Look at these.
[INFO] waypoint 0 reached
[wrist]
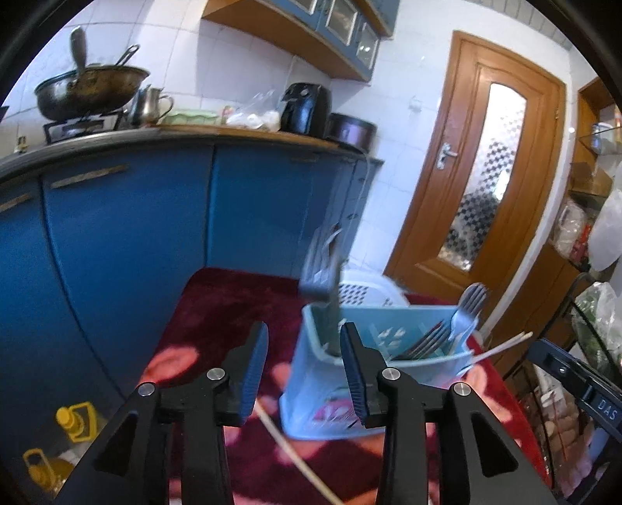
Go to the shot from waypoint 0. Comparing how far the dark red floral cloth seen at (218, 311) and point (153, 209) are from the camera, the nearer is the dark red floral cloth seen at (218, 311).
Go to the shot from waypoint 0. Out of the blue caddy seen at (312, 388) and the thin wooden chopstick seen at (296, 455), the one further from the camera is the thin wooden chopstick.
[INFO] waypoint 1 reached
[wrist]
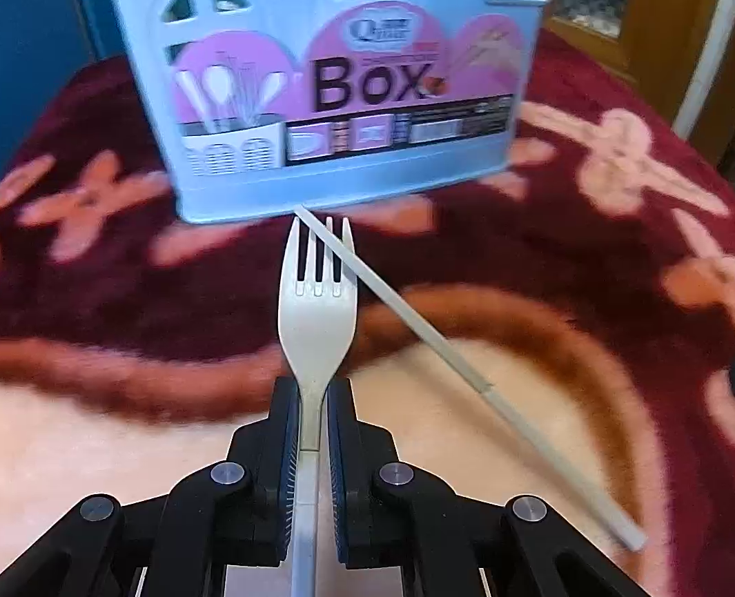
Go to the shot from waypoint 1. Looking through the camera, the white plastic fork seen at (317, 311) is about 139 mm away.
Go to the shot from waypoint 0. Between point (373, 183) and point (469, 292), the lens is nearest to point (469, 292).
